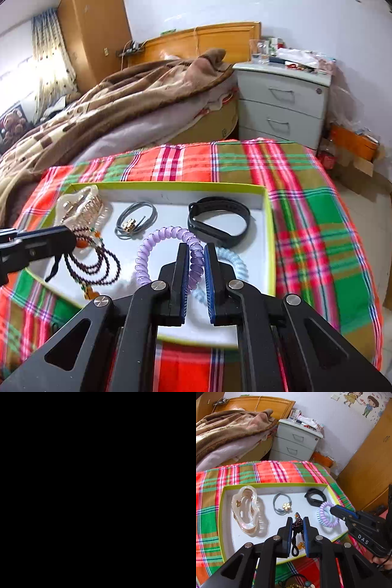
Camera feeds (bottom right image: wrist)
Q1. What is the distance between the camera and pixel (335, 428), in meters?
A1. The depth is 0.933 m.

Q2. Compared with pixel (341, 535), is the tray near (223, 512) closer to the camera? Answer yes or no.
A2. Yes

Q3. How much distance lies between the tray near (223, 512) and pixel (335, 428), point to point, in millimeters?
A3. 1347 mm

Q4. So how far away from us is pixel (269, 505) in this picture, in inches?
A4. Estimated at 7.7 in.

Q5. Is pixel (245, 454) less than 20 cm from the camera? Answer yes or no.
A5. No

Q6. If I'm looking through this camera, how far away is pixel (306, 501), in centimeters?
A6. Approximately 23.9 cm.

